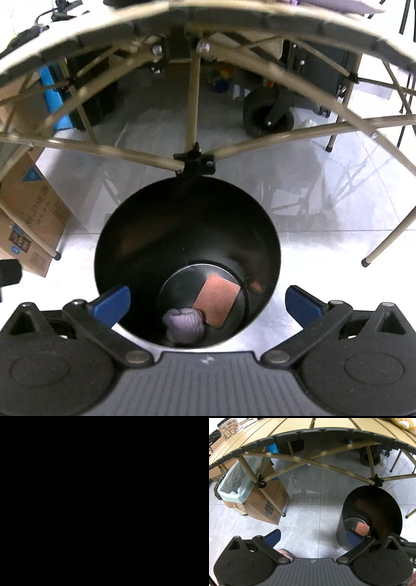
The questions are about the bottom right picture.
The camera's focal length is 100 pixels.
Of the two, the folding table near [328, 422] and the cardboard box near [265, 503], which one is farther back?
the cardboard box

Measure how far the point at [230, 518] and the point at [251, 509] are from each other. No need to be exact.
approx. 50cm

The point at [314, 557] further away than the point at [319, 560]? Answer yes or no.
yes

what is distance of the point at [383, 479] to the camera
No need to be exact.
approx. 26cm

